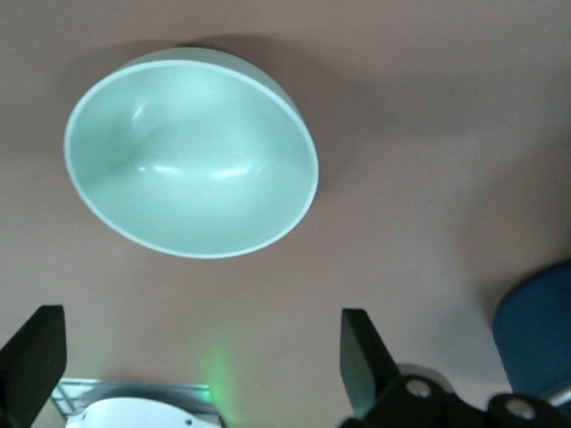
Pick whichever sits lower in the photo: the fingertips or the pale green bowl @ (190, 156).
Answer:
The fingertips.
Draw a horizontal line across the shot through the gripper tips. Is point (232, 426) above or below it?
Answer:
Below.
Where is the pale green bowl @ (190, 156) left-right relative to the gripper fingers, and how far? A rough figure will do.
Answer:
18 millimeters to the left.
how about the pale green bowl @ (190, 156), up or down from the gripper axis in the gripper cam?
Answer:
Up.
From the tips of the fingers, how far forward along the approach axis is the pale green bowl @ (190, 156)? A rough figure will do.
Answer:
141 millimeters.
